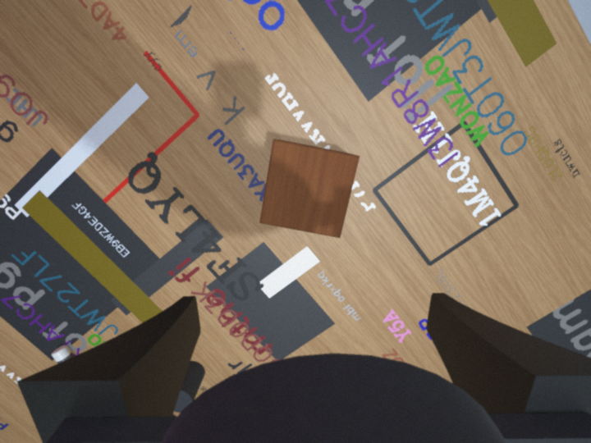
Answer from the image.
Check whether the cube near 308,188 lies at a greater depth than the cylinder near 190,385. Nope
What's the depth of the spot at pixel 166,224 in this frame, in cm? Its depth is about 26.2 cm.
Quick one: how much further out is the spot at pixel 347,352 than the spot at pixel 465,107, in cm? About 6.0 cm further away.
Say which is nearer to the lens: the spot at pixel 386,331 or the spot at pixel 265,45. Closer: the spot at pixel 265,45
